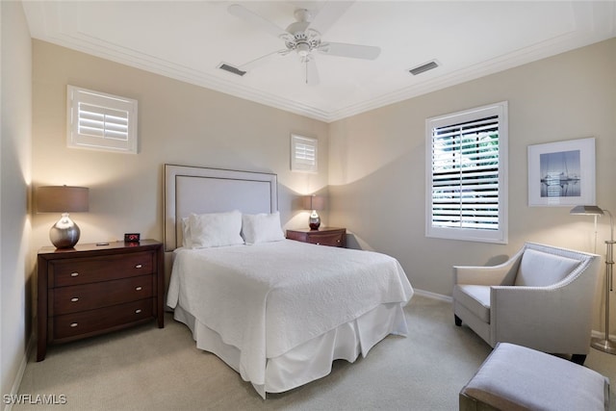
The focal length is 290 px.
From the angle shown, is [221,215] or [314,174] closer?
[221,215]

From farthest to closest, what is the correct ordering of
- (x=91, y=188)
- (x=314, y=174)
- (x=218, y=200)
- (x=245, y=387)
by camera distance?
(x=314, y=174)
(x=218, y=200)
(x=91, y=188)
(x=245, y=387)

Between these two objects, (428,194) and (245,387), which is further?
(428,194)

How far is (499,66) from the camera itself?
3.40 m

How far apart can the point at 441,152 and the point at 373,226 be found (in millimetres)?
1511

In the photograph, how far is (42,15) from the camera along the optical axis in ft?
8.29

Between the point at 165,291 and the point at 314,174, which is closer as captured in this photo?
the point at 165,291

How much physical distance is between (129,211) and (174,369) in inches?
73.6

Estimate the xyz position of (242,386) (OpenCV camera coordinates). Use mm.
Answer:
(-473, 1298, 2066)

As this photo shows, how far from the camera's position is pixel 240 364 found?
2.04 meters

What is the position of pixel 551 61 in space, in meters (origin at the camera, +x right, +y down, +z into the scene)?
(2.61, -1.55, 3.08)

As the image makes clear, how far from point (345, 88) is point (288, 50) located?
1700 mm

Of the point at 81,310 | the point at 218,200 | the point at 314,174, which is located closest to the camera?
the point at 81,310

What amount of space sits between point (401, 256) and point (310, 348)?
268 cm

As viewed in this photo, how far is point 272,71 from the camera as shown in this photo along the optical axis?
3.67m

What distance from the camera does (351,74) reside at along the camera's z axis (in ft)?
12.3

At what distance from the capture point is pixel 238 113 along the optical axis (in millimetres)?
4277

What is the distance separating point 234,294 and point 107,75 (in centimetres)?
288

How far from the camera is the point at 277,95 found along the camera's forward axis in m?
4.48

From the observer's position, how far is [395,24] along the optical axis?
268 cm

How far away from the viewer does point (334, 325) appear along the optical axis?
217cm

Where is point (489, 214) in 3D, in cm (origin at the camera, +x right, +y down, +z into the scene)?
(220, 11, 350)

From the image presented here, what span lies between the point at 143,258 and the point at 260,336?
1786 millimetres
